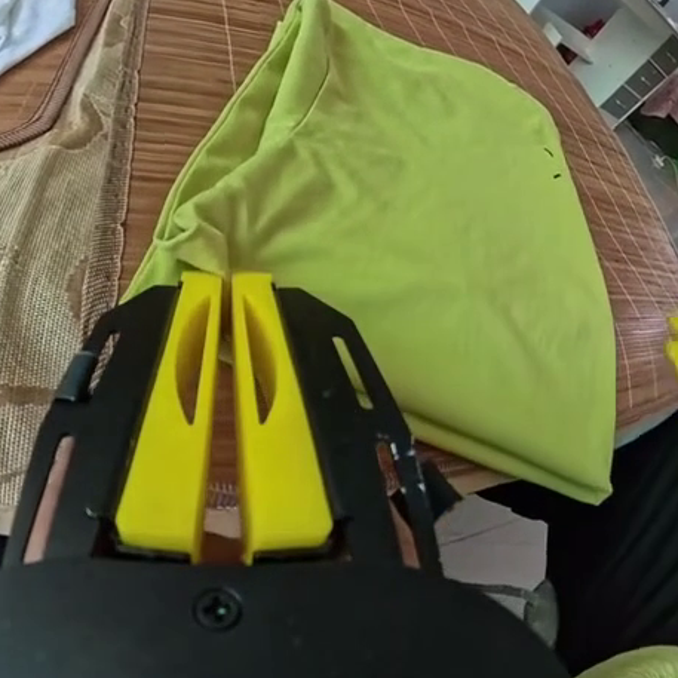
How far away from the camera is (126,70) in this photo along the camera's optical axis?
0.234 metres

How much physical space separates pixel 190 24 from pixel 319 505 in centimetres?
38.4

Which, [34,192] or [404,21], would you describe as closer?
[34,192]

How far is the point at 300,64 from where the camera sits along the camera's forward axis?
10.75 inches

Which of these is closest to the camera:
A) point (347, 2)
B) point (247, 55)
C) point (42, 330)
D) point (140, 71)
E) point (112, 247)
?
point (42, 330)

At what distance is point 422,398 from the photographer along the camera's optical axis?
234 millimetres

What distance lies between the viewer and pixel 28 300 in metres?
0.142

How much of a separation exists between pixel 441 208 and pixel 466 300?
7.5cm

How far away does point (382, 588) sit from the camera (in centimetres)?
5.7

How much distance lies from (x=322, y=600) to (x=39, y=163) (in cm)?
23.2

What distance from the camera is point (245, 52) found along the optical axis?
295 millimetres

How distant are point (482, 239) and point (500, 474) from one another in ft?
0.542

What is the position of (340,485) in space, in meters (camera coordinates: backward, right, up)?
(-0.074, 0.001, -0.026)

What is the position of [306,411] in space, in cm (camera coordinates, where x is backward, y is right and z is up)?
(-8.5, -0.6, -1.5)

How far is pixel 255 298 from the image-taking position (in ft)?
0.360

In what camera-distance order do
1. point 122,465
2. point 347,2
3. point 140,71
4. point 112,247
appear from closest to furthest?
point 122,465 < point 112,247 < point 140,71 < point 347,2

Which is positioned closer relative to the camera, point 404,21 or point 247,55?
point 247,55

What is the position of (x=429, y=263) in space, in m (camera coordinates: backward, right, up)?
(-0.275, 0.060, 0.048)

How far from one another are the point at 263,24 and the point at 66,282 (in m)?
0.325

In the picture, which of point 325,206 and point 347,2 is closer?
point 325,206

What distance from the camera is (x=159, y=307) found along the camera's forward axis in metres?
0.098

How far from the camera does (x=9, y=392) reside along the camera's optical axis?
0.126m

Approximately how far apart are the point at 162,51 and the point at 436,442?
1.108ft
